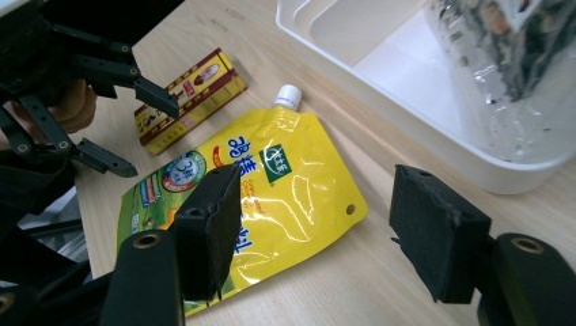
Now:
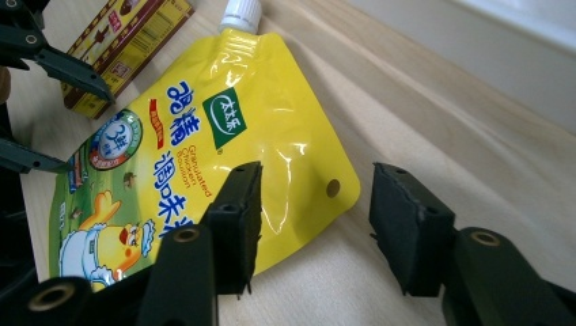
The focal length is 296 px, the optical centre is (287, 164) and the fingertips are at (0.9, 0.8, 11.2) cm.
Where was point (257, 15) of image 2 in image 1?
[298, 100]
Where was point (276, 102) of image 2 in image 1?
[312, 157]
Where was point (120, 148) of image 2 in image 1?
[188, 178]
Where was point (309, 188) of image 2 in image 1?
[334, 210]
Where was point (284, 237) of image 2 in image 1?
[315, 240]
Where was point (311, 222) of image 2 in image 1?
[333, 231]
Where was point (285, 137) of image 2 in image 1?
[318, 179]
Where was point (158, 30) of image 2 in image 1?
[220, 98]
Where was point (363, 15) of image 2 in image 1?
[368, 109]
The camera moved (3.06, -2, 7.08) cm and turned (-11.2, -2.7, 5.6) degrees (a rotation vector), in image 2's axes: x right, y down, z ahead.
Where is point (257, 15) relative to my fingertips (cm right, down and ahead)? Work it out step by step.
In image 1: (298, 100)
Lens distortion: small
Corrected for the turn = (298, 100) rotated by (11.2, 2.7, -5.6) degrees = (304, 34)
Shift in x = 304 - 257 = 47 px
Pixels from centre = 304 - 287 = 17 px
Depth = (focal length · move right - pixels from centre · move ahead) / shift = (296 · 3.06 - 17 · 7.08) / 47 = (905.76 - 120.36) / 47 = 785.4 / 47 = 16.7 cm
Right of the camera = (x - centre x) · depth / focal length = (257 - 287) · 16.7 / 296 = -1.7 cm
Down from the camera = (y - centre y) · depth / focal length = (15 - 164) · 16.7 / 296 = -8.4 cm
Offset = (right, down, depth) - fingertips = (-1.7, -8.4, 16.7) - (0.9, 0.8, 11.2) = (-2.6, -9.2, 5.5) cm
Between the fingers? no
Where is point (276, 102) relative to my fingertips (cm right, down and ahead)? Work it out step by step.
In image 1: (312, 157)
Lens distortion: small
Corrected for the turn = (312, 157) rotated by (11.2, 2.7, -5.6) degrees = (323, 95)
Shift in x = 323 - 276 = 47 px
Pixels from centre = 323 - 287 = 36 px
Depth = (focal length · move right - pixels from centre · move ahead) / shift = (296 · 3.06 - 36 · 7.08) / 47 = (905.76 - 254.88) / 47 = 650.88 / 47 = 13.8 cm
Right of the camera = (x - centre x) · depth / focal length = (276 - 287) · 13.8 / 296 = -0.5 cm
Down from the camera = (y - centre y) · depth / focal length = (102 - 164) · 13.8 / 296 = -2.9 cm
Offset = (right, down, depth) - fingertips = (-0.5, -2.9, 13.8) - (0.9, 0.8, 11.2) = (-1.4, -3.7, 2.6) cm
Between the fingers? no
